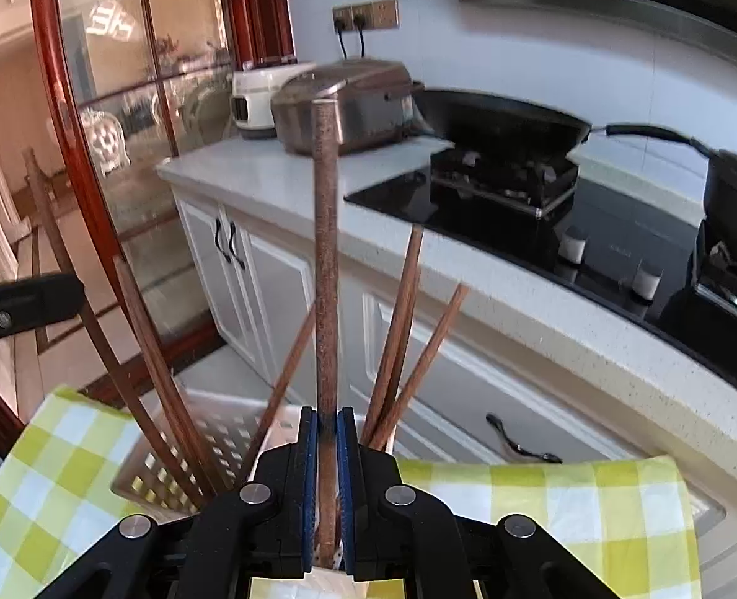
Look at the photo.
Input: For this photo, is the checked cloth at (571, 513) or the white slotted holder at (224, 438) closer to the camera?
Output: the white slotted holder
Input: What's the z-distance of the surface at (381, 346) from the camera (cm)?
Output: 62 cm
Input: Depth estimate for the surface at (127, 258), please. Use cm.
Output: 117 cm
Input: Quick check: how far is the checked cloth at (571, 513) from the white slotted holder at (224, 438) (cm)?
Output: 30 cm
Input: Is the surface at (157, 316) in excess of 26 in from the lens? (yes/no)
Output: yes
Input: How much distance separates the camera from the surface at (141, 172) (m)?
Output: 1.09 m
